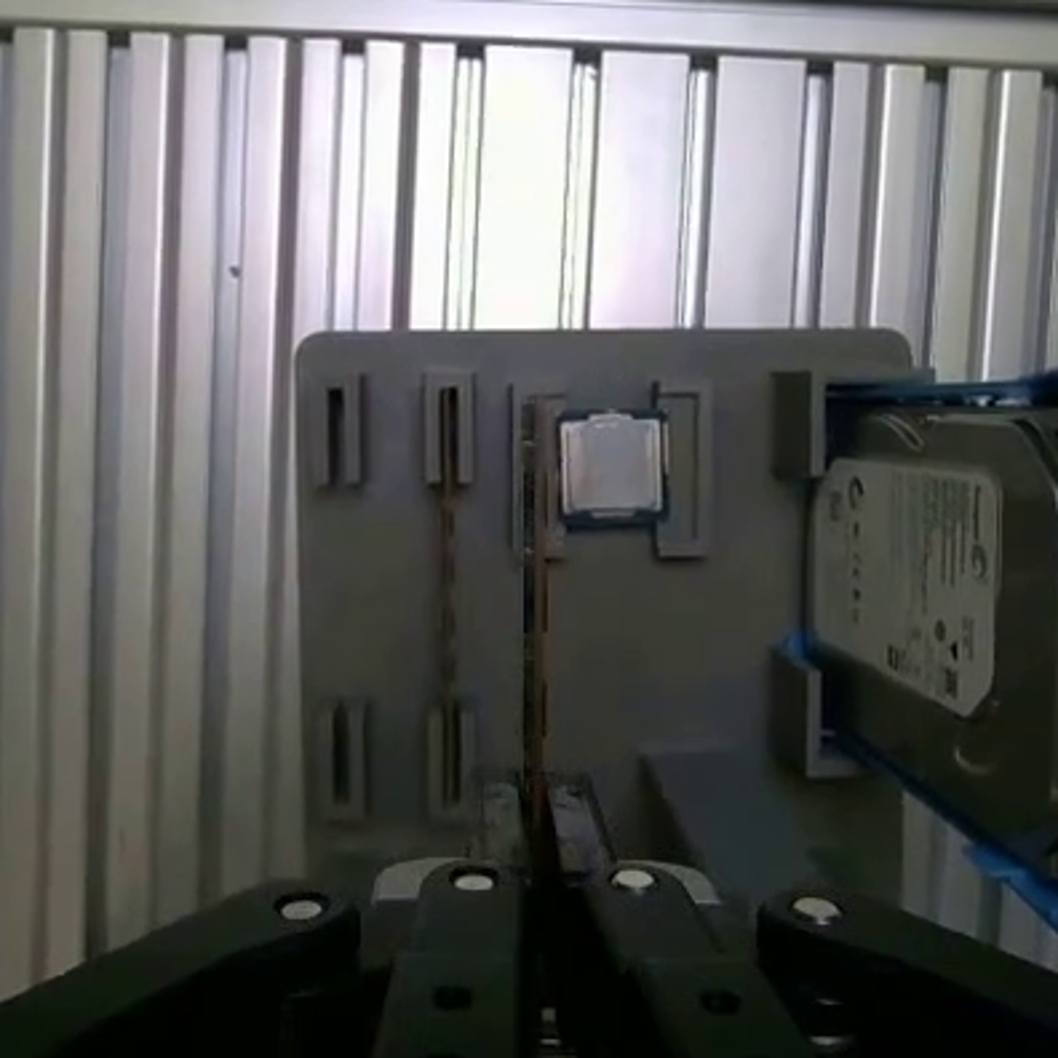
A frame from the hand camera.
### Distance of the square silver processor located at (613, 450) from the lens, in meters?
0.341 meters

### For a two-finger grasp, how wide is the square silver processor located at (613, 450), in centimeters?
3.4 centimeters

